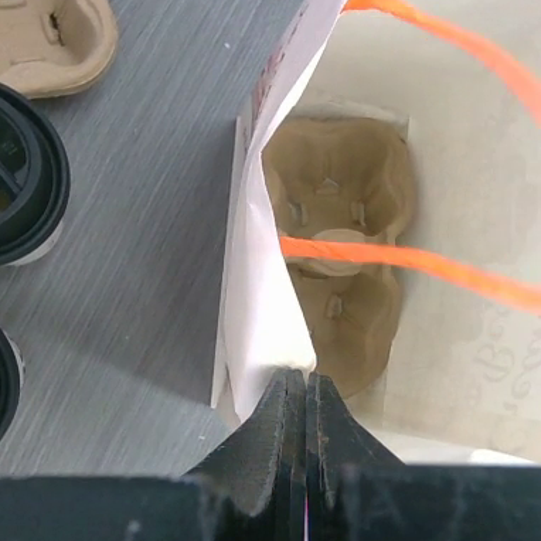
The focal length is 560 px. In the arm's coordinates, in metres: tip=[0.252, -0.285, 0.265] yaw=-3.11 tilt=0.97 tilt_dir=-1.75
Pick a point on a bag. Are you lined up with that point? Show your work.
Bag: at (533, 370)
Spot straight below the gripper: (202, 362)
Error right in the picture: about 0.124 m
Error up in the picture: about -0.001 m
Picture right, in the arm's axes = (cos(yaw), sin(yaw)) = (cos(-3.11), sin(-3.11)) = (-1.000, -0.032)
Picture up, in the arm's axes = (-sin(yaw), cos(yaw)) = (0.032, -1.000)
Move = error right * picture right + error up * picture up = 0.124 * (-1.000, -0.032) + (-0.001) * (0.032, -1.000) = (-0.124, -0.003) m
Goal = tip + move = (0.252, -0.285) + (-0.124, -0.003) = (0.128, -0.288) m
Distance to move = sqrt((-0.124)^2 + (-0.003)^2) = 0.124 m
Lined up (within 0.02 m)? 0.124 >= 0.02, so no
